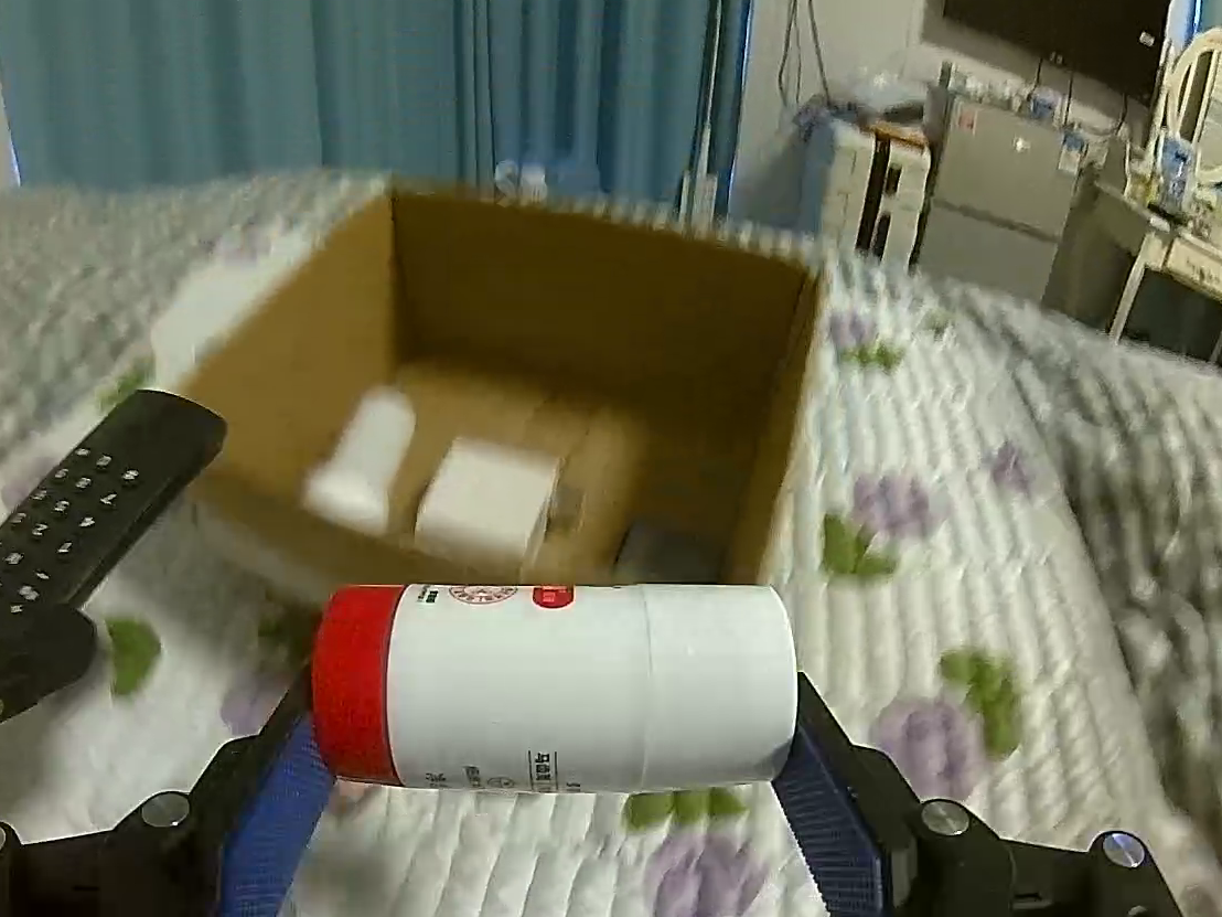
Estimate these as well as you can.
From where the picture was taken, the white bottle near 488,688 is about 10 centimeters away.
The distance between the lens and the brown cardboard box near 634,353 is 35 centimeters.
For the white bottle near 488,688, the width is 3 centimeters.
